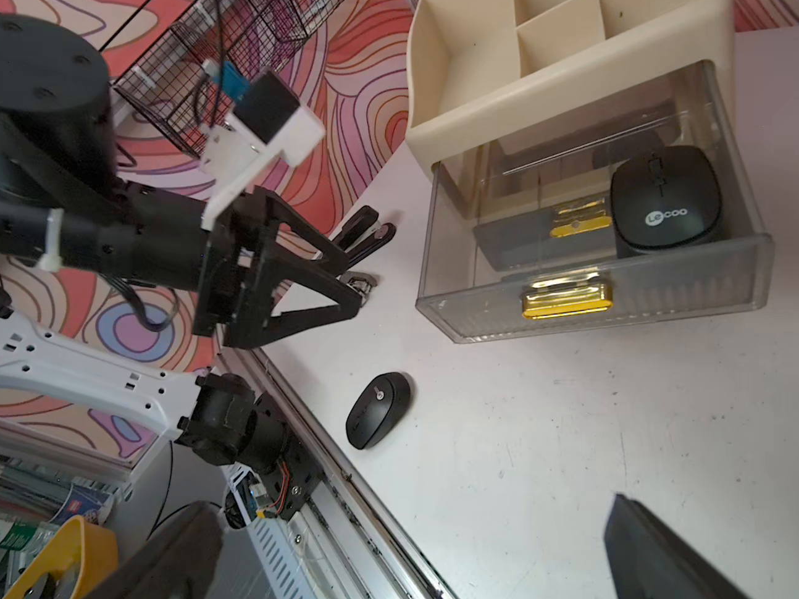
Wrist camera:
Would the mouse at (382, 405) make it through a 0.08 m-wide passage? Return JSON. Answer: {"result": true}
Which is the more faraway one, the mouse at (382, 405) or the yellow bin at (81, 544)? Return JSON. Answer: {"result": "yellow bin"}
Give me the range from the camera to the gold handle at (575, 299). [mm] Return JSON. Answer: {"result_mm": 247}
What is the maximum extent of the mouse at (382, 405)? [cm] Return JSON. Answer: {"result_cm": 10.0}
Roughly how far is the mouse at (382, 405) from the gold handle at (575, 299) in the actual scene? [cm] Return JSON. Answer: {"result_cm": 30.8}
